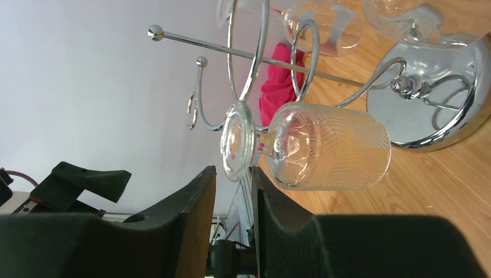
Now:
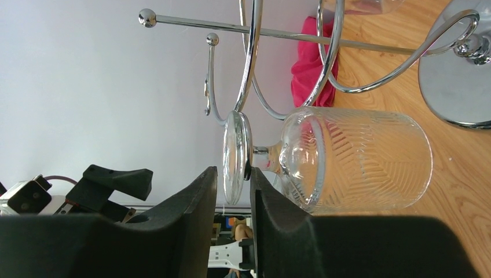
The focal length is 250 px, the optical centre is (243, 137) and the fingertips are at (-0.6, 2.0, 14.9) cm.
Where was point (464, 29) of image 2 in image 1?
[397, 70]
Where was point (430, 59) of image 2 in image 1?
[375, 93]
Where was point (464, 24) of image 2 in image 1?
[397, 66]
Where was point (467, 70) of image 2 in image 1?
[400, 103]
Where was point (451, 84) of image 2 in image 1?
[389, 112]
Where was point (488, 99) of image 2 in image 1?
[413, 126]
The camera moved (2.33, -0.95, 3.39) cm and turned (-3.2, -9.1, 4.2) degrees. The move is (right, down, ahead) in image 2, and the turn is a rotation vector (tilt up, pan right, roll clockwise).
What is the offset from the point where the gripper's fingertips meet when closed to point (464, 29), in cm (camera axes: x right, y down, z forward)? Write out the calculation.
In image 1: (397, 70)
Lens distortion: small
With the camera's turn undone = (397, 70) rotated by (3.2, 9.1, -4.2) degrees = (455, 31)
Shift in x = 455 − 464 = -9 px, too small to triangulate
Estimated depth ≈ 22.3 cm
Right of the camera ≈ 20.0 cm
Down from the camera ≈ -9.8 cm
Offset = (right, down, depth) − fingertips = (20.0, -9.8, 22.3) − (-0.6, 2.0, 14.9) = (20.6, -11.8, 7.4) cm
Between the fingers? no
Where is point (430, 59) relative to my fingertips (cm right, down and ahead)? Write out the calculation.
In image 1: (375, 93)
Lens distortion: small
With the camera's turn undone = (375, 93) rotated by (3.2, 9.1, -4.2) degrees = (428, 61)
Shift in x = 428 − 430 = -2 px, too small to triangulate
Estimated depth ≈ 26.6 cm
Right of the camera ≈ 20.2 cm
Down from the camera ≈ -8.4 cm
Offset = (right, down, depth) − fingertips = (20.2, -8.4, 26.6) − (-0.6, 2.0, 14.9) = (20.8, -10.4, 11.7) cm
Between the fingers? no
